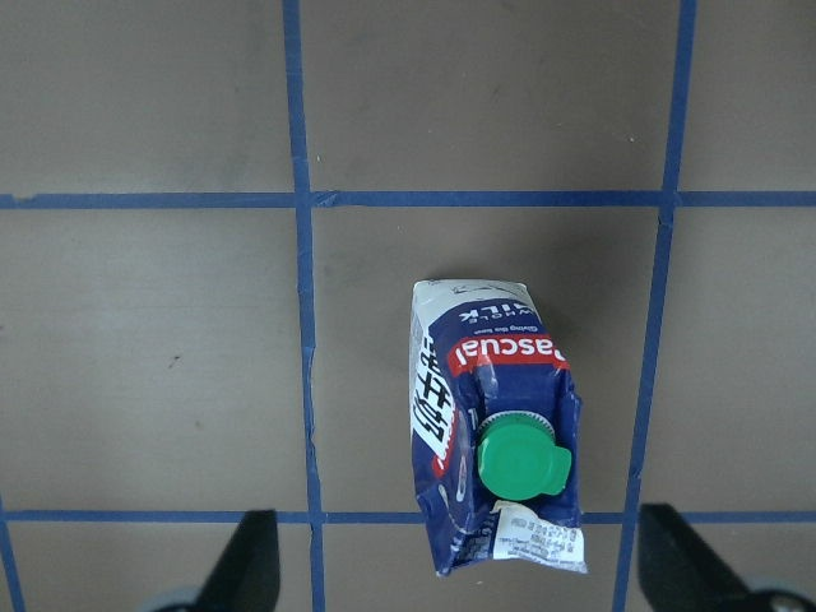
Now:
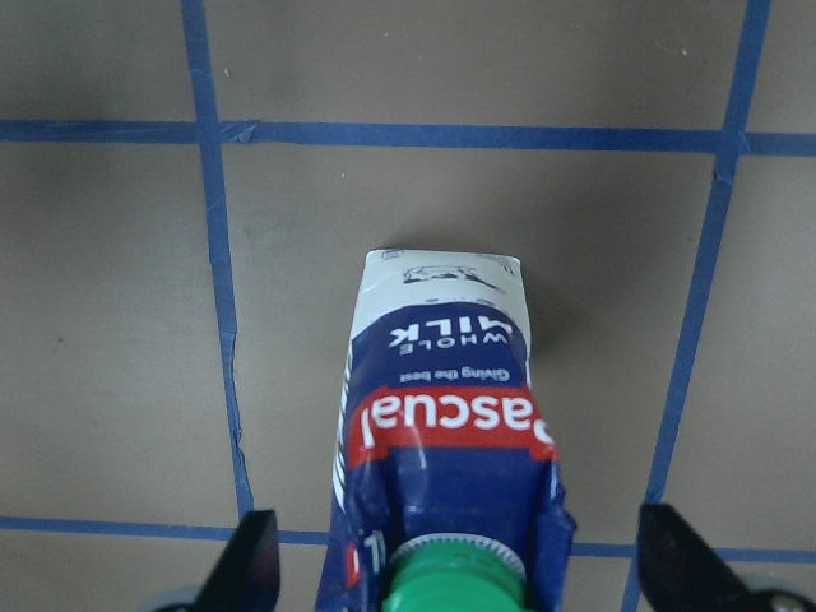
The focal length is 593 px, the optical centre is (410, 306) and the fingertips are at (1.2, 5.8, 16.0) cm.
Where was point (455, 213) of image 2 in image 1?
[479, 253]
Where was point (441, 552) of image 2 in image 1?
[508, 418]
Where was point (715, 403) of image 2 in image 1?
[675, 391]
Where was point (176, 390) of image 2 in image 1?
[265, 395]
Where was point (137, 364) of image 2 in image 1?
[235, 374]
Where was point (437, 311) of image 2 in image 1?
[486, 303]
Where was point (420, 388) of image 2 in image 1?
[488, 335]
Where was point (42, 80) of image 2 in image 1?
[186, 166]
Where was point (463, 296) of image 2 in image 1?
[499, 296]
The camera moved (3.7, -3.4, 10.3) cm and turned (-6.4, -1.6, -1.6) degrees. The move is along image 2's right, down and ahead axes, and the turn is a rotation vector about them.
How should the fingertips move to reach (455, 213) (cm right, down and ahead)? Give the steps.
Match in image 1: (479, 253)
Lens distortion: small
With the camera's turn undone = (479, 253) rotated by (6.4, 1.6, 1.6) degrees = (500, 187)
Disparity in x = 500 - 455 = 45 px
Pixels from centre = 500 - 410 = 90 px
Depth = (focal length · move right - pixels from centre · move ahead) / disparity = (593 · 3.7 - 90 · 10.3) / 45 = (2194.1 - 927) / 45 = 1267.1 / 45 = 28.2 cm
Right of the camera = (x - centre x) · depth / focal length = (455 - 410) · 28.2 / 593 = 2.1 cm
Down from the camera = (y - centre y) · depth / focal length = (213 - 306) · 28.2 / 593 = -4.4 cm
Offset = (right, down, depth) - fingertips = (2.1, -4.4, 28.2) - (1.2, 5.8, 16.0) = (0.9, -10.2, 12.2) cm
Between the fingers? no
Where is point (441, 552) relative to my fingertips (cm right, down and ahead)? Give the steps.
Match in image 1: (508, 418)
Lens distortion: small
With the camera's turn undone = (508, 418) rotated by (6.4, 1.6, 1.6) degrees = (521, 354)
Disparity in y = 354 - 552 = -198 px
Pixels from centre = 354 - 306 = 48 px
Depth = (focal length · move down - pixels from centre · move ahead) / disparity = (593 · (-3.4) - 48 · 10.3) / (-198) = (-2016.2 - 494.4) / (-198) = -2510.6 / (-198) = 12.7 cm
Right of the camera = (x - centre x) · depth / focal length = (441 - 410) · 12.7 / 593 = 0.7 cm
Down from the camera = (y - centre y) · depth / focal length = (552 - 306) · 12.7 / 593 = 5.3 cm
Offset = (right, down, depth) - fingertips = (0.7, 5.3, 12.7) - (1.2, 5.8, 16.0) = (-0.5, -0.5, -3.3) cm
Between the fingers? maybe
